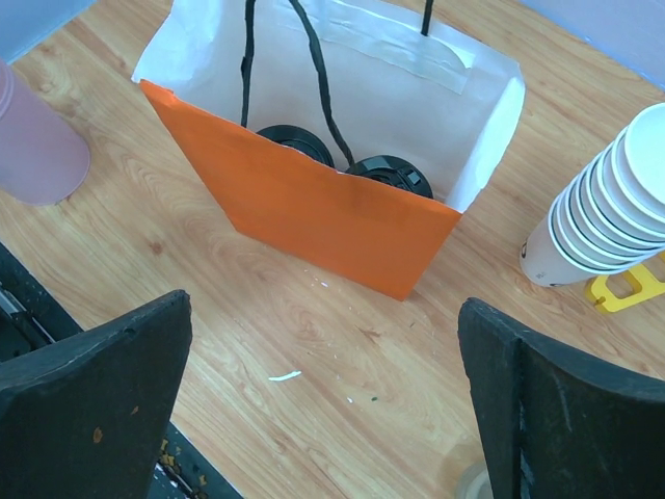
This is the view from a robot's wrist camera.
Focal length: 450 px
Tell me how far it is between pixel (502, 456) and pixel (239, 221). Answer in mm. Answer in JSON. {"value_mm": 398}
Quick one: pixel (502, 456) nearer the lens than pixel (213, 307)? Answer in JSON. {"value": true}
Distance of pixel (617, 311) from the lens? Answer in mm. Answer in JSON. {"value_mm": 485}
